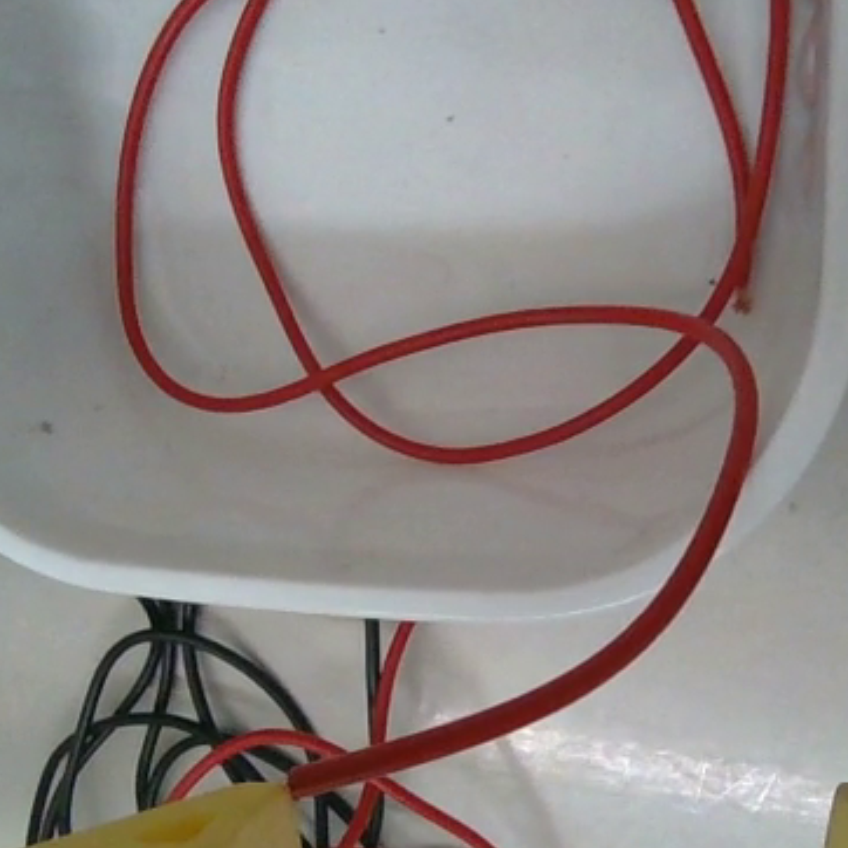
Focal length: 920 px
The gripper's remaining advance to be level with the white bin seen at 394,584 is 46 mm.
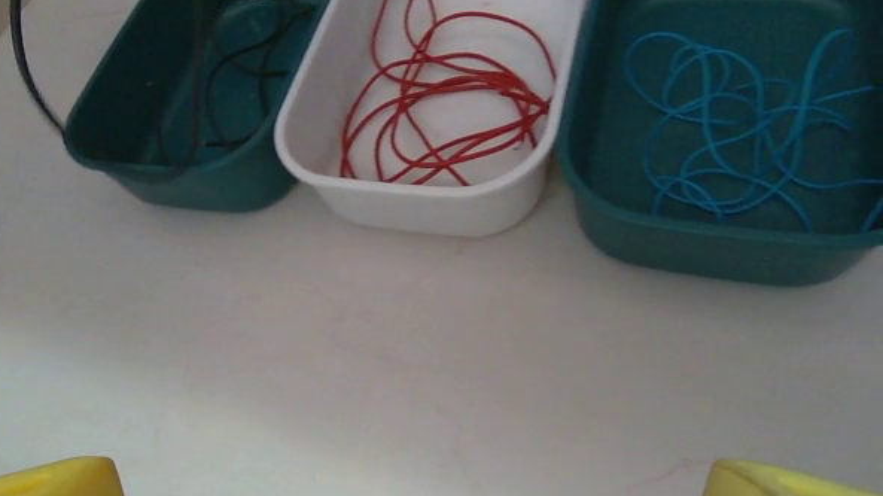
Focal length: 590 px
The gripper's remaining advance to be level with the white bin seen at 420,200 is 226 mm.
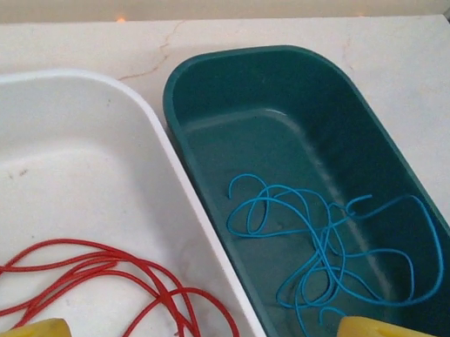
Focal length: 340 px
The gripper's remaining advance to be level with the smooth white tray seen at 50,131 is 161 mm.
